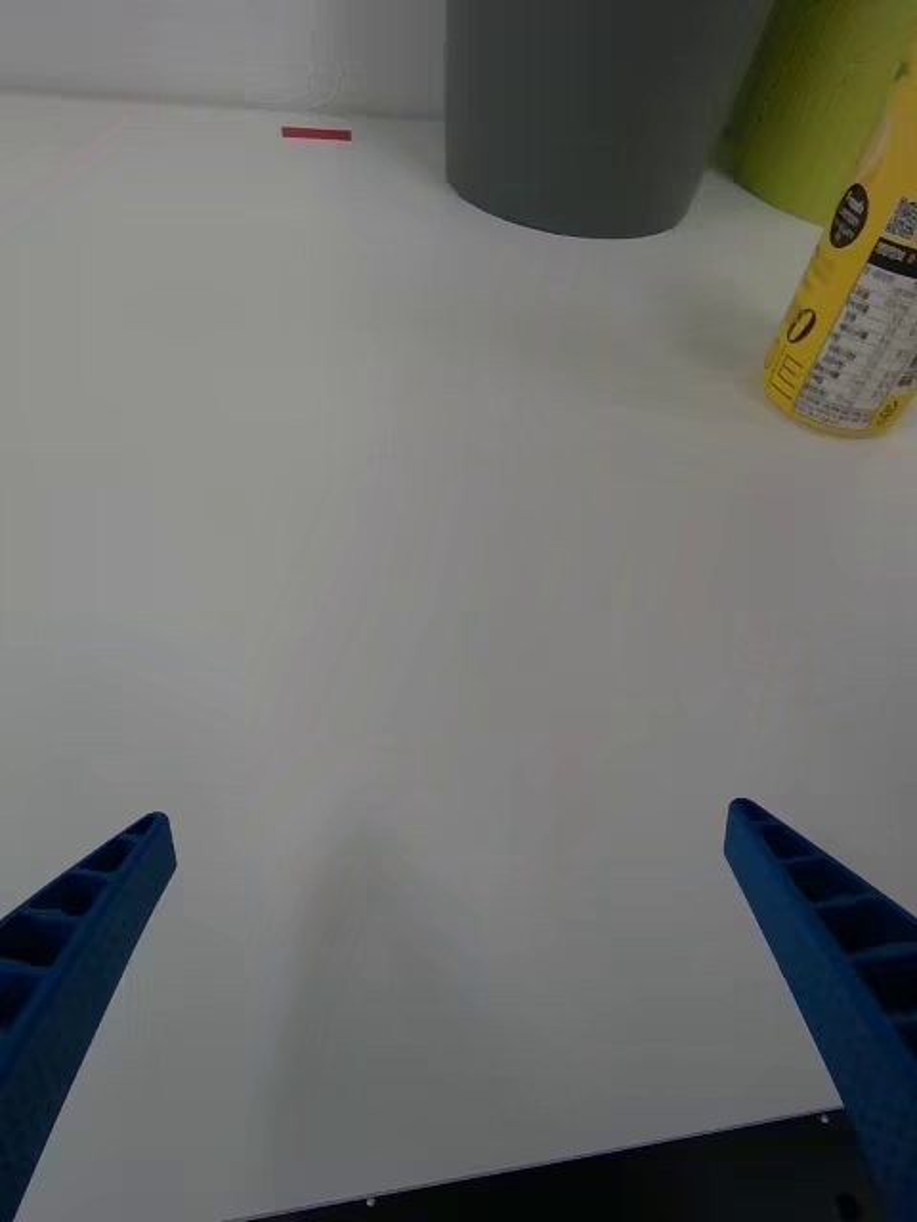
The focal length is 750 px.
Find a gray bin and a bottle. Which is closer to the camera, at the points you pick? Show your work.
Gray bin: pixel (558, 117), depth: about 38.8 cm
Bottle: pixel (849, 346), depth: about 29.4 cm
Compare the depths: 29.4 < 38.8
Closer: bottle
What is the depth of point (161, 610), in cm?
22.4
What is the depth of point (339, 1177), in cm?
14.1
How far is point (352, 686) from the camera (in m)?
0.213
